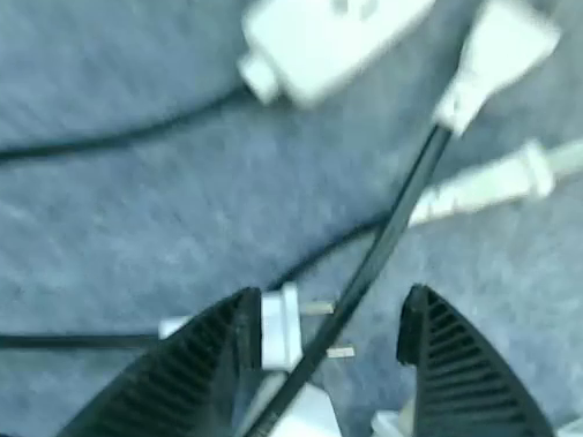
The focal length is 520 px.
What's the distance from my viewpoint to the small white plug near (285, 328)?
=> 15.2 cm
Order the white socket block near (339, 9) and point (45, 10) by distance to the camera: which is closest?
=> The white socket block near (339, 9)
Is point (436, 381) nearer than 6 cm to the camera or not? True or false?
=> False
Next, the distance between point (348, 152) and the white socket block near (339, 9).
=> 4.2 cm
Give me the range from the camera to point (537, 330).
=> 15.9 cm
Guess how far point (202, 0) is from the lens.
=> 16.2 cm
